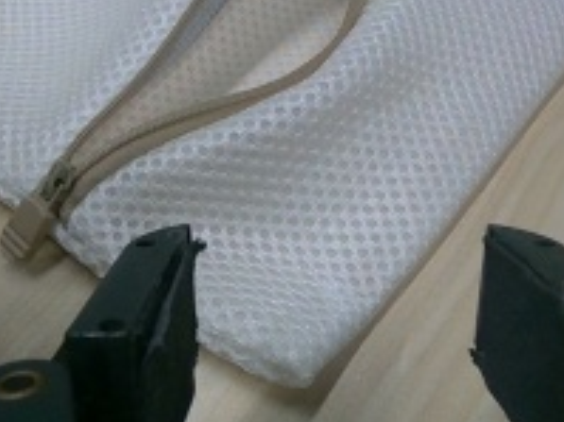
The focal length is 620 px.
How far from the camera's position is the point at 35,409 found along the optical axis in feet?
0.202

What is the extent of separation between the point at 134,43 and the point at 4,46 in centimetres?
4.5

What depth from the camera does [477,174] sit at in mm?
173

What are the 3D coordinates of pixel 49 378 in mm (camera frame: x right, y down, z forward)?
(-25, 18, 66)

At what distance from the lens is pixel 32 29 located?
209 mm

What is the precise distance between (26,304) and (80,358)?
0.088 meters

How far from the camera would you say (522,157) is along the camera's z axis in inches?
7.00

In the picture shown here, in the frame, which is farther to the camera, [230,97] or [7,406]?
[230,97]

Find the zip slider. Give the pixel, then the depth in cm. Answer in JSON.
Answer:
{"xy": [41, 202], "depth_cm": 15.5}

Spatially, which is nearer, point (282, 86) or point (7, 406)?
point (7, 406)

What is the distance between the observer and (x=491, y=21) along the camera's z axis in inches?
7.93

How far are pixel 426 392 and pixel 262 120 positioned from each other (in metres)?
0.081

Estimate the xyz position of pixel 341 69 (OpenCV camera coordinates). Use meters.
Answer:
(0.017, -0.040, 0.178)

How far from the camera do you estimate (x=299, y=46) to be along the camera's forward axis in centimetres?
20.0

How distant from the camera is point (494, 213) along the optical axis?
0.547 ft

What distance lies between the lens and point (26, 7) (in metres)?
0.214

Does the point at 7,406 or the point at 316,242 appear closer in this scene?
the point at 7,406

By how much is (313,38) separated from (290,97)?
4.0cm
